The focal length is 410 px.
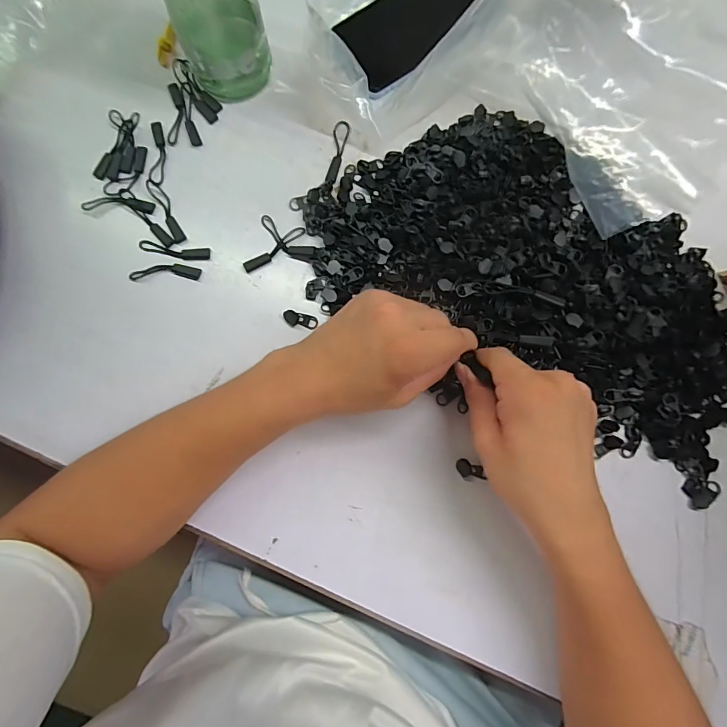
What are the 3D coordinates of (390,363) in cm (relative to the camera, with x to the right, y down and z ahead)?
(1.5, 0.0, 22.9)

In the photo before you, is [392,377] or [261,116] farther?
[261,116]

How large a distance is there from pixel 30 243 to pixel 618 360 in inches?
19.38

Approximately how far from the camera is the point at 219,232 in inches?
13.83

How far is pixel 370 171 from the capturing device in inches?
14.09

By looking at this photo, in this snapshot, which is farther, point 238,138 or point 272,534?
point 238,138

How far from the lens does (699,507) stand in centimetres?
31.0

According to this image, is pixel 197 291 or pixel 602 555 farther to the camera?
pixel 197 291

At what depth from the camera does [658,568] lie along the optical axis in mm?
309

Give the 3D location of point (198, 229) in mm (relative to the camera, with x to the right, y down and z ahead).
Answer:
(-143, -116, 352)

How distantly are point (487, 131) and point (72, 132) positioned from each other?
1.224 ft

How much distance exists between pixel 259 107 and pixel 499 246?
25.3 centimetres

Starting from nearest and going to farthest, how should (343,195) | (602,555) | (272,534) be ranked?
(602,555) < (272,534) < (343,195)

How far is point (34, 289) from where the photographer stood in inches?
13.24

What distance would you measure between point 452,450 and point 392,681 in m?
0.19

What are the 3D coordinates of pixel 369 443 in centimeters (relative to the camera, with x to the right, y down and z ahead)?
(0.5, 6.3, 32.3)

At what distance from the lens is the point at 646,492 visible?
0.32 metres

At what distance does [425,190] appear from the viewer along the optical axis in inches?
13.34

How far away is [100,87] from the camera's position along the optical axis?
38.0 centimetres

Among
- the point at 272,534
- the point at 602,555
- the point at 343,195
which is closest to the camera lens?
the point at 602,555

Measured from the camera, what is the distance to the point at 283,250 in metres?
0.35

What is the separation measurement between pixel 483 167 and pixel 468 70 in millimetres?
83

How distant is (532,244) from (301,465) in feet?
0.83
